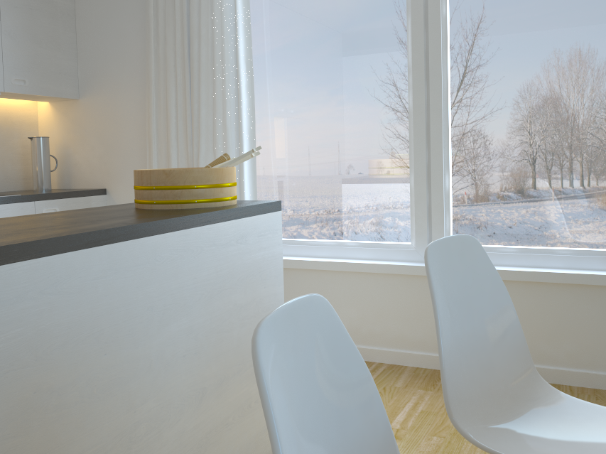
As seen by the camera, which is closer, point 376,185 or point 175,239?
point 175,239

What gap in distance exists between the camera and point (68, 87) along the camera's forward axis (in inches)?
159

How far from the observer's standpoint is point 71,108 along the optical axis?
417 cm

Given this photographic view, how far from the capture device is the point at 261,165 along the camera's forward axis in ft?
12.2

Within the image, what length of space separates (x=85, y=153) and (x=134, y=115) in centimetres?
49

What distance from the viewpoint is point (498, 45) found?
3.11m

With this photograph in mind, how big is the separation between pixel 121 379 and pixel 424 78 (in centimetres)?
227

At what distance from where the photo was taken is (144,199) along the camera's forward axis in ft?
7.19

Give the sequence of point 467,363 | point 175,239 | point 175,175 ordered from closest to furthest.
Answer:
point 467,363 < point 175,239 < point 175,175

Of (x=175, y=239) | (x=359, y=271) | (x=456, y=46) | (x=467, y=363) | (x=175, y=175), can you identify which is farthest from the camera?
(x=359, y=271)

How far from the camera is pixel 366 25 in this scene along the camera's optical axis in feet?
11.1

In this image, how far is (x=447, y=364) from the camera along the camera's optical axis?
1479 millimetres

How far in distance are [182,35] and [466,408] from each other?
2.88 meters

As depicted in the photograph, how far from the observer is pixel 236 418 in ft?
7.11

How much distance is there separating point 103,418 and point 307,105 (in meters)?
2.37

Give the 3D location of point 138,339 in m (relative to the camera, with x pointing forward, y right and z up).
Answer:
(1.68, -0.44, -0.30)

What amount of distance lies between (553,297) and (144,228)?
214cm

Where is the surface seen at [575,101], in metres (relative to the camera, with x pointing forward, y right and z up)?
(3.00, 1.29, 0.60)

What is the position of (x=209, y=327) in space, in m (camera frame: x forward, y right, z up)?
(2.00, -0.29, -0.32)

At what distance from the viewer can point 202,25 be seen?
11.7ft

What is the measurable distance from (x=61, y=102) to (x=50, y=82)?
305 millimetres

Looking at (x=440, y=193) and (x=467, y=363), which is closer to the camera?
(x=467, y=363)

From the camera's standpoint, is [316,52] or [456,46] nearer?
[456,46]
